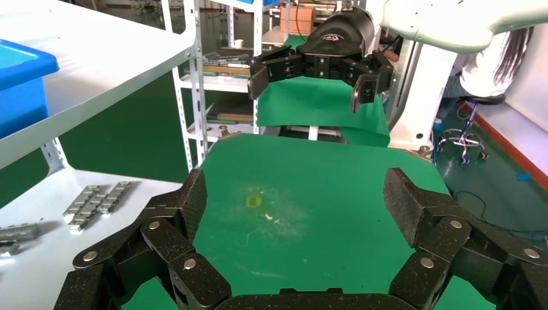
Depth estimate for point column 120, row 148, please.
Somewhere near 6.7 ft.
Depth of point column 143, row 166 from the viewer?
Depth: 6.2 ft.
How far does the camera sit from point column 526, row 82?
Looks like 8.0 ft.
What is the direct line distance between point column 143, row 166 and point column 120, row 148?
About 1.0 ft.
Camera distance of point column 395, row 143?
Roughly 6.6 ft from the viewpoint.
